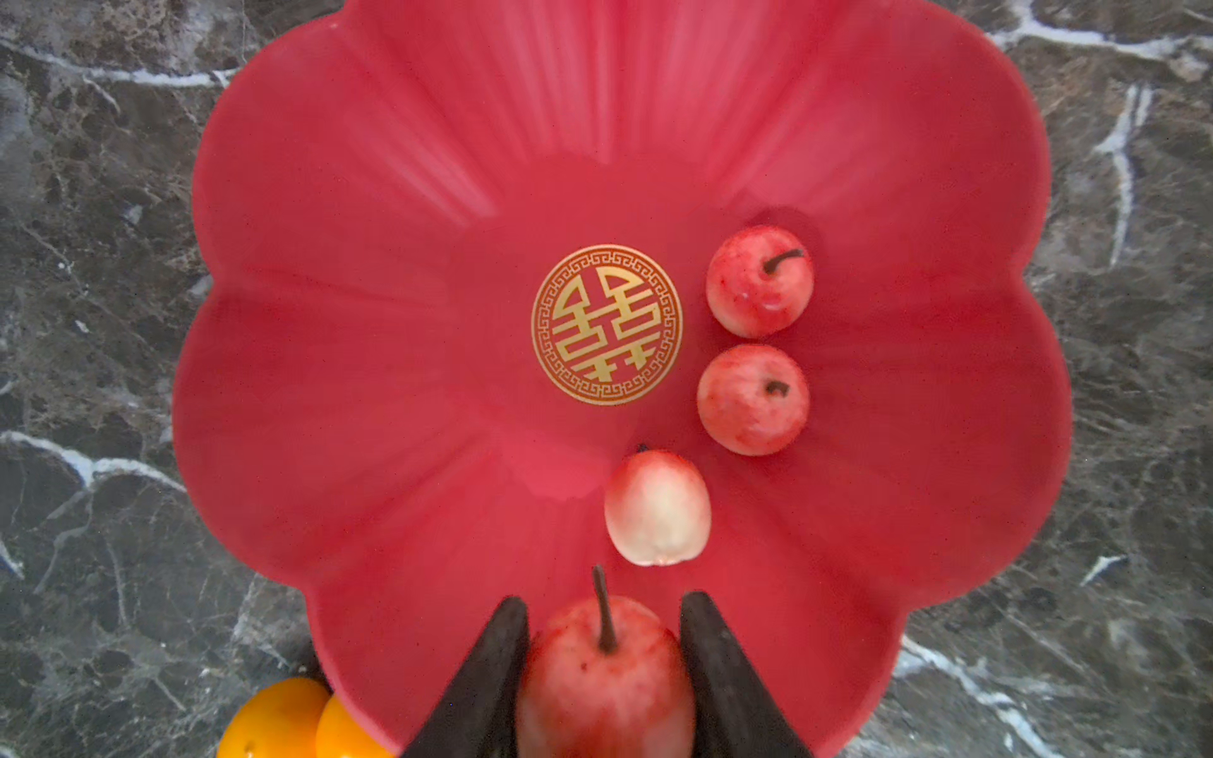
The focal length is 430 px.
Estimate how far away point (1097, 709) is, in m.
0.15
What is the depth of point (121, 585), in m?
0.17
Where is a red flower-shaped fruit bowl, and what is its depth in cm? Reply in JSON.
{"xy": [477, 180], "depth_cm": 16.9}
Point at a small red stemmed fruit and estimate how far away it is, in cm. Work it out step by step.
Location: (604, 690)
Edge pixels: (527, 662), (683, 662)
Span in pixels = 683 − 527 = 156 px
Actual span ≈ 3.0 cm
Distance = focal length × actual span ÷ span in pixels = 430 × 3.0 ÷ 156 = 8.3 cm
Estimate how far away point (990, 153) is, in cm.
11.9
